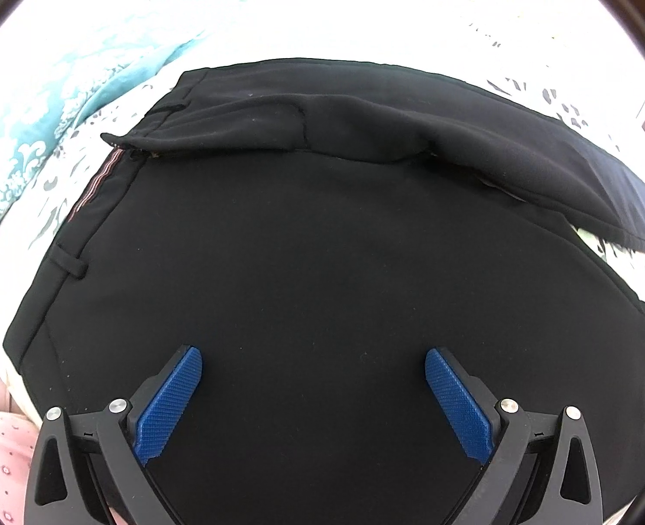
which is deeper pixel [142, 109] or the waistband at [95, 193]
Pixel [142, 109].
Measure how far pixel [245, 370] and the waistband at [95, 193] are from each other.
185 mm.
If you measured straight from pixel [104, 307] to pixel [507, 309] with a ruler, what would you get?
202 mm.
